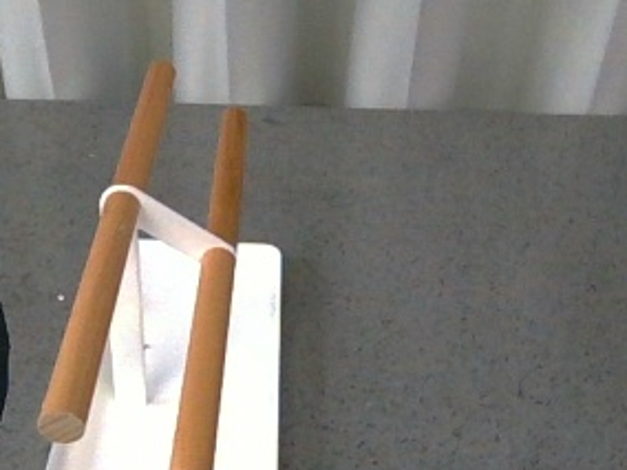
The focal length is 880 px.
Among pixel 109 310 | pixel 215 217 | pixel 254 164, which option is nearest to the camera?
pixel 109 310

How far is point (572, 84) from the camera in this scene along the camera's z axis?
2.271 feet

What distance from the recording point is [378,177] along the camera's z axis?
632mm

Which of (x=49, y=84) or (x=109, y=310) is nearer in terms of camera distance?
(x=109, y=310)

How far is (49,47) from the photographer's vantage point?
2.108ft

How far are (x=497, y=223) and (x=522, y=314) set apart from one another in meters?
0.090

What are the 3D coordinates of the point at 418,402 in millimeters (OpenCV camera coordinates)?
(53, 84, 460)

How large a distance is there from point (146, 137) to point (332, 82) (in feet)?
1.118

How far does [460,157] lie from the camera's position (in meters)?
0.663

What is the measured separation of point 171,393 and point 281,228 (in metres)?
0.159

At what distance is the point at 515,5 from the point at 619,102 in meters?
0.118

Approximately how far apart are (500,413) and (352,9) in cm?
34.1

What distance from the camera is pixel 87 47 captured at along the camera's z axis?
26.11 inches

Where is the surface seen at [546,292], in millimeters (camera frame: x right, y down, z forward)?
(139, 33, 538)

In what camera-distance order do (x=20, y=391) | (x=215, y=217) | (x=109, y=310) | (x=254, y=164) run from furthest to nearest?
(x=254, y=164)
(x=20, y=391)
(x=215, y=217)
(x=109, y=310)

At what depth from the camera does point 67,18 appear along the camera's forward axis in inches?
25.08

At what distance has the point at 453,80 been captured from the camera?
0.693m

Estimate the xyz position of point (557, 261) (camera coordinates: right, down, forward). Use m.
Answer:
(0.153, 0.016, 0.564)

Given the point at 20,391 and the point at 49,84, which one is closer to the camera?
the point at 20,391

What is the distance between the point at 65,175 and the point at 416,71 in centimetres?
27.4

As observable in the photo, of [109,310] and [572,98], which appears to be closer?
[109,310]

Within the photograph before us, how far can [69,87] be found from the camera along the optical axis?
675 mm

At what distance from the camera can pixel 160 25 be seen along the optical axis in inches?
26.32
